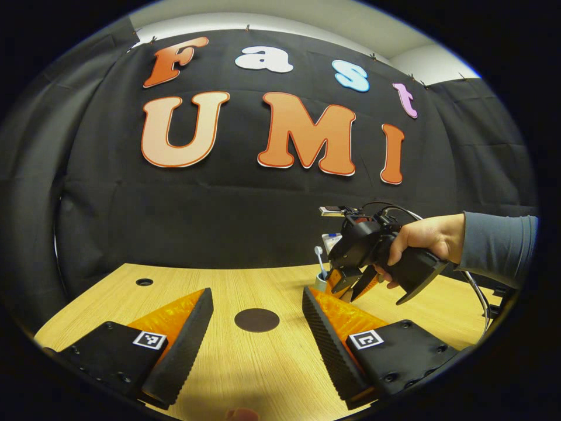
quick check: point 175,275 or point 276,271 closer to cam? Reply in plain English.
Point 175,275, it seems.
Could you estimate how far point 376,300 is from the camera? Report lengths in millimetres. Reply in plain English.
Approximately 454 mm.
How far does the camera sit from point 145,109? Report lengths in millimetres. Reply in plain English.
Close to 460 mm.
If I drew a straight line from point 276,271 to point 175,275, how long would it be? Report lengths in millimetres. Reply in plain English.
372 mm
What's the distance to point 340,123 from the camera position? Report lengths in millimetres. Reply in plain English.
I'd estimate 632 mm.
